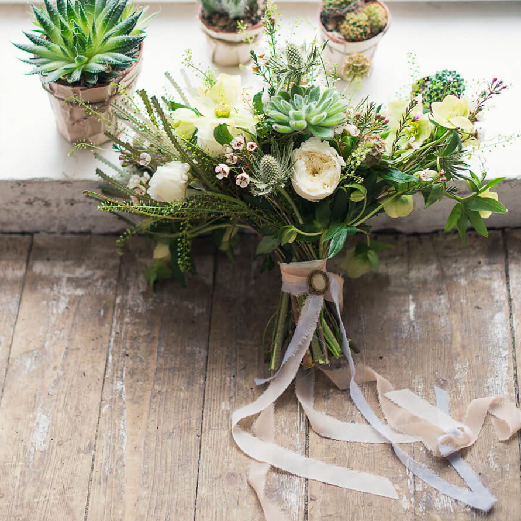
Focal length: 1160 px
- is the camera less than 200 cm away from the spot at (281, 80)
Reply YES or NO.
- YES
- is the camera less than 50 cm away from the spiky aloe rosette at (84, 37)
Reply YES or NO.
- NO
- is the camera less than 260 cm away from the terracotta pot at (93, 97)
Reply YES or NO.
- YES
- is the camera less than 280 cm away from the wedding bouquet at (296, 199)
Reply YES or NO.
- YES
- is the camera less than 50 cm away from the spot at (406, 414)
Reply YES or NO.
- NO
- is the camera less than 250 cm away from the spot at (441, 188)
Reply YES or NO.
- YES
